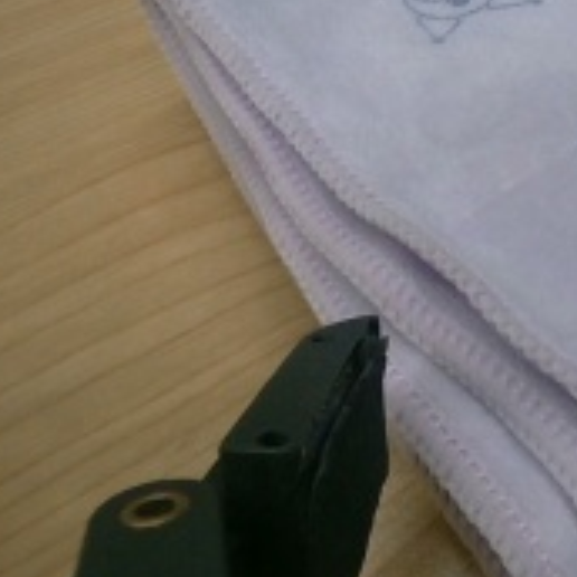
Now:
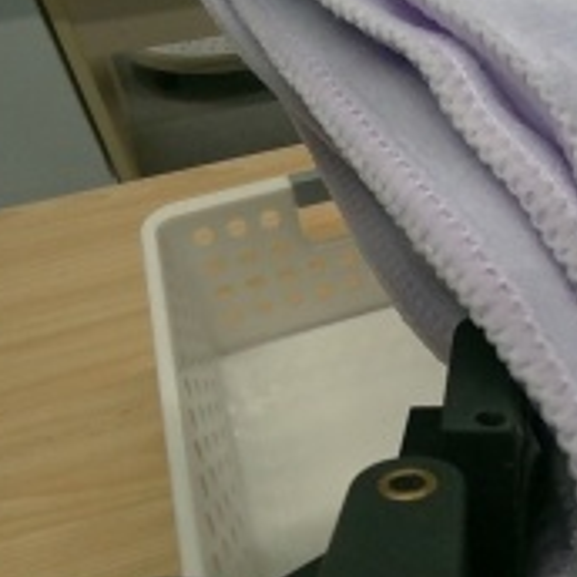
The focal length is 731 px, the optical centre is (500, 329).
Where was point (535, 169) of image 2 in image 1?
moved
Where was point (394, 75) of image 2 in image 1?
moved
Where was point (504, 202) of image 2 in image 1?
moved
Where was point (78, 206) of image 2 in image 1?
out of view
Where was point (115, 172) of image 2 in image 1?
out of view
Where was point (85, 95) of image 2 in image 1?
out of view
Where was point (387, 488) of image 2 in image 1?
on the gripper
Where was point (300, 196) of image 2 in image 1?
out of view
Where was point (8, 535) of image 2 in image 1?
out of view
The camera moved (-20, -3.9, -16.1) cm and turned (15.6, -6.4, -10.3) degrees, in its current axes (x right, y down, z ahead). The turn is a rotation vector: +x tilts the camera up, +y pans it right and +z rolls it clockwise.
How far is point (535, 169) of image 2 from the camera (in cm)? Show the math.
Match in image 1: it moved, so can't triangulate
Estimated depth ~ 9.1 cm
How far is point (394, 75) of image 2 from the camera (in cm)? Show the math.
Match in image 1: it moved, so can't triangulate
Estimated depth ~ 9.8 cm
